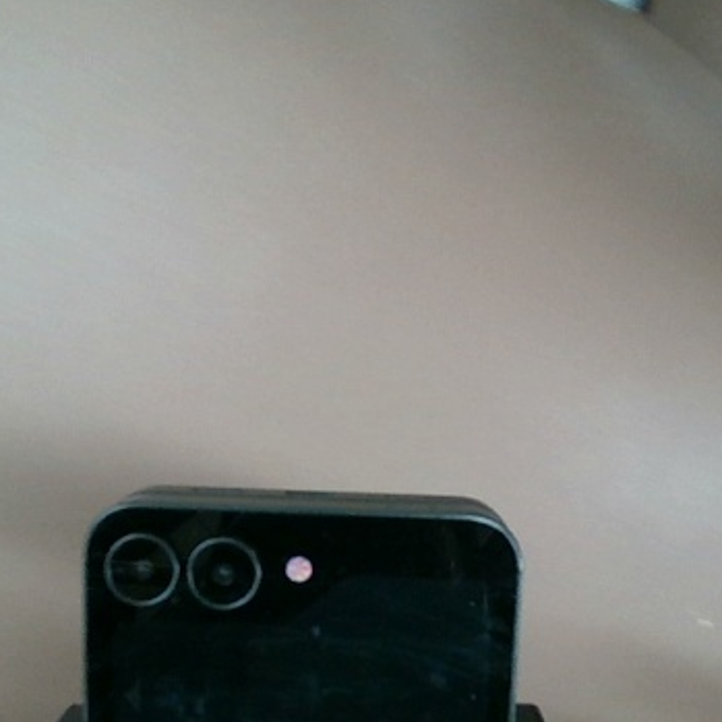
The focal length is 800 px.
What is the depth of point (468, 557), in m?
0.136
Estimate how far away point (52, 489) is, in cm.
31.6
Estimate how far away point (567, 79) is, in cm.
36.4
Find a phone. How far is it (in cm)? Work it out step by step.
Location: (301, 656)
Opposite edges: (85, 704), (514, 704)
Size in pixels = 514 − 85 = 429 px
Actual size ≈ 7.4 cm
Distance = focal length × actual size / size in pixels = 800 × 7.4 / 429 = 13.8 cm
